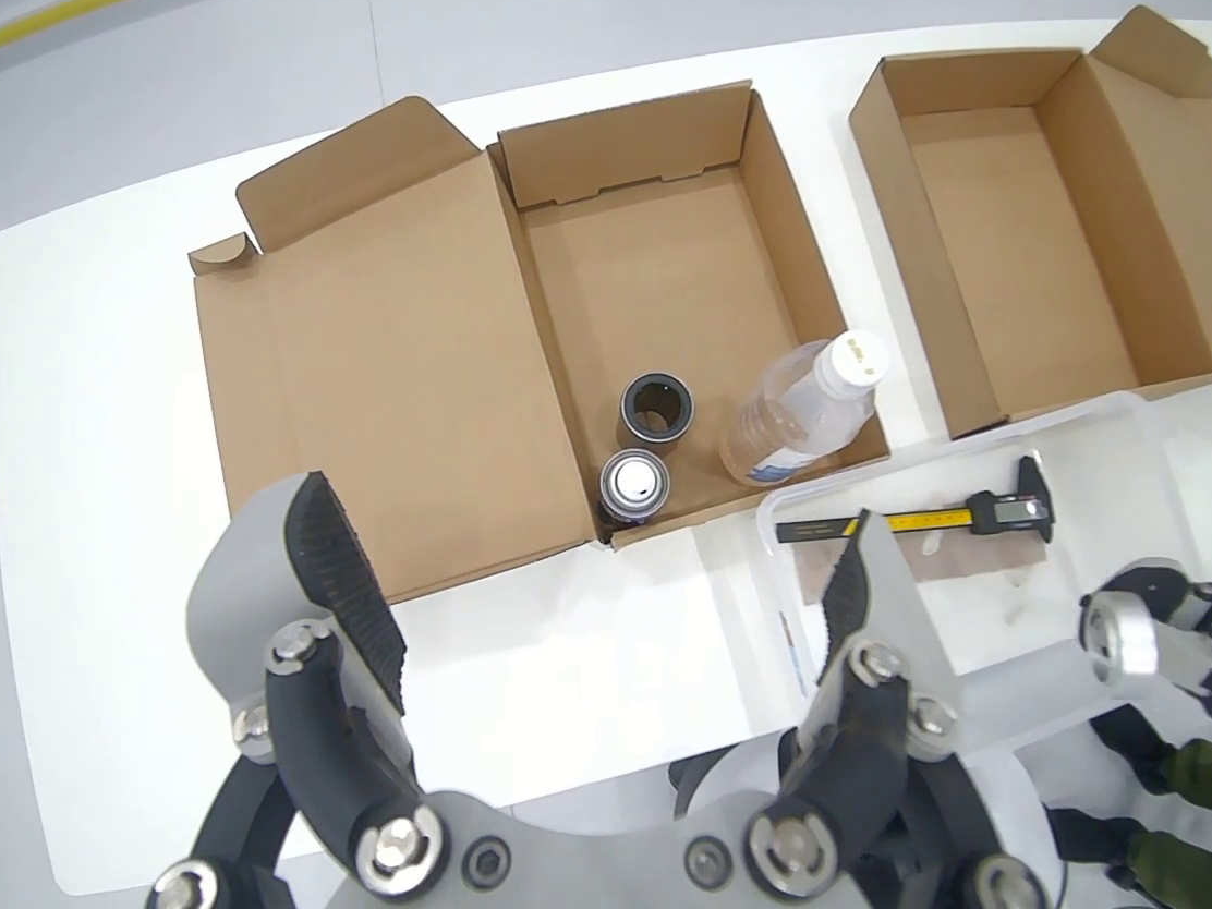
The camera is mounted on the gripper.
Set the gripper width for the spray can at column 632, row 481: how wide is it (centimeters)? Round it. About 5 cm
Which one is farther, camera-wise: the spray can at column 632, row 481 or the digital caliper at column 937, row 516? The digital caliper
